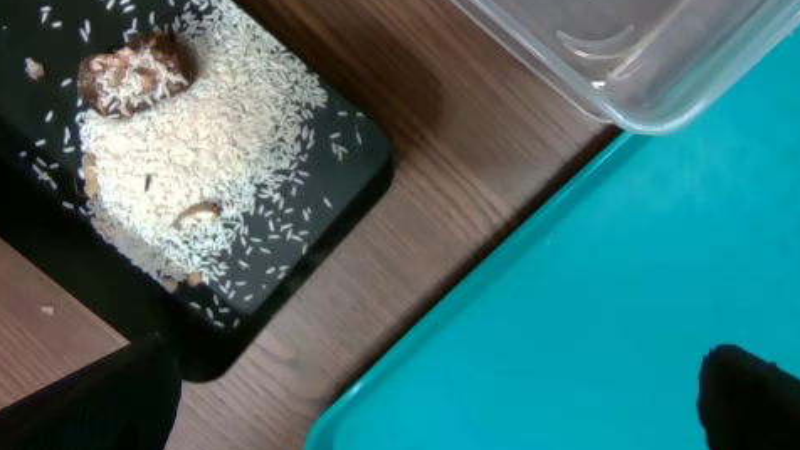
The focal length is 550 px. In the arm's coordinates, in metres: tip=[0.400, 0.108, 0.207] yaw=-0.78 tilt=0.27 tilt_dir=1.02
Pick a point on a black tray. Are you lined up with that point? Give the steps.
Black tray: pixel (289, 232)
Where the gripper would land: (464, 159)
Gap right in the image ~ -0.101 m
Gap up in the image ~ -0.045 m
Image right, in the arm's axes = (cos(yaw), sin(yaw)) = (cos(-0.78), sin(-0.78)) = (0.711, -0.703)
Image up, in the arm's axes = (-sin(yaw), cos(yaw)) = (0.703, 0.711)
Move = gap right * image right + gap up * image up = -0.101 * (0.711, -0.703) + (-0.045) * (0.703, 0.711) = (-0.103, 0.039) m
New position = tip + move = (0.400, 0.108) + (-0.103, 0.039) = (0.297, 0.147) m
Length of the move = sqrt((-0.103)**2 + 0.039**2) = 0.110 m
Lined up (within 0.02 m)? 0.110 >= 0.02, so no
